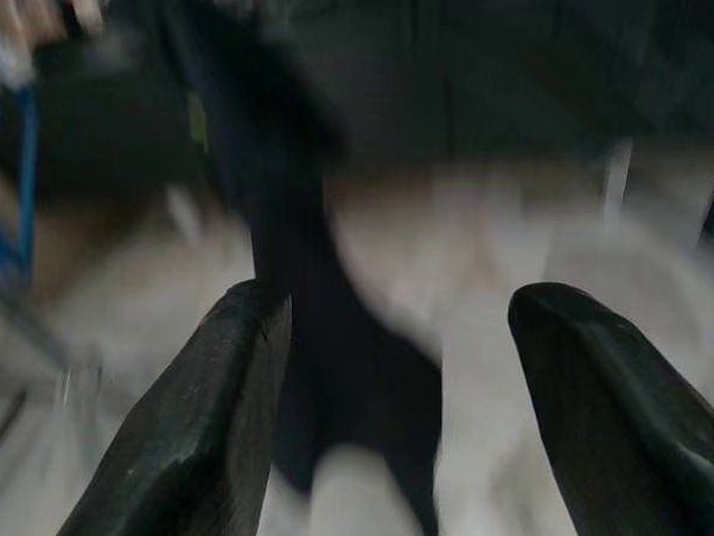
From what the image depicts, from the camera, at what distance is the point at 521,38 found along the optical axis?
81.0 cm

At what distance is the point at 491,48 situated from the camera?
82.4 centimetres

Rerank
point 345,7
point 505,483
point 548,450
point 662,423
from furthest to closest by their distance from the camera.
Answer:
1. point 345,7
2. point 505,483
3. point 548,450
4. point 662,423

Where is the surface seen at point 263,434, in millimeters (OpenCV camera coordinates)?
(-14, 25, 74)

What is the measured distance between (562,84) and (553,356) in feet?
2.960

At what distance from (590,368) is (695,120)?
3.343ft

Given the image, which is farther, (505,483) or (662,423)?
(505,483)

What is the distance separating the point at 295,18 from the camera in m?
0.883

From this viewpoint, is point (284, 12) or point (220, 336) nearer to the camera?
point (220, 336)

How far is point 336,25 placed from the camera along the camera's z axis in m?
0.831

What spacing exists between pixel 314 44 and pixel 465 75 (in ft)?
0.895

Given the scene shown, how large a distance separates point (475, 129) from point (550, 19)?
219mm

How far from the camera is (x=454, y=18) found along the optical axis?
0.804 m

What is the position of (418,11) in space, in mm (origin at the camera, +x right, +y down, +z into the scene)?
(102, -428, 802)

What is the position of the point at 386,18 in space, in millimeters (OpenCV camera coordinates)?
(49, -422, 815)

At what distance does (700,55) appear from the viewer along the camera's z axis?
0.794m

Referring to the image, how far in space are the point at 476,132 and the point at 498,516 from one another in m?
0.673

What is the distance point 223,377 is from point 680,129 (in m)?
1.048

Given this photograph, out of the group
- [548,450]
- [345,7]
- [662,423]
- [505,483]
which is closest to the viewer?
[662,423]

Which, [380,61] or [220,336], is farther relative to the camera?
[380,61]

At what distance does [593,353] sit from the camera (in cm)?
6.8

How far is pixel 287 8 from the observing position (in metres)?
0.930

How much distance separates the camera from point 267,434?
76 millimetres
